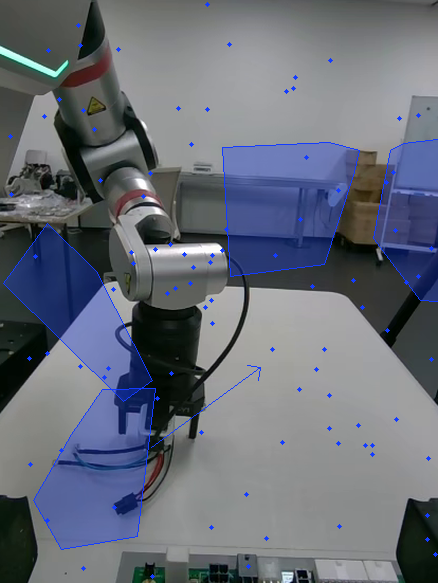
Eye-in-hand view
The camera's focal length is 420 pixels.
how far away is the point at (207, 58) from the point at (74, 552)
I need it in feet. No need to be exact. 17
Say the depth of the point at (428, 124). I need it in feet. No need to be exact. 14
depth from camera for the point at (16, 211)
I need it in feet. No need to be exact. 8
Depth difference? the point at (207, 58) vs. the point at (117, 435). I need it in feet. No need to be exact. 13
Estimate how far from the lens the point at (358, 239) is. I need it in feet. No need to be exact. 16
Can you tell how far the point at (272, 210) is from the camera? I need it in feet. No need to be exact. 17
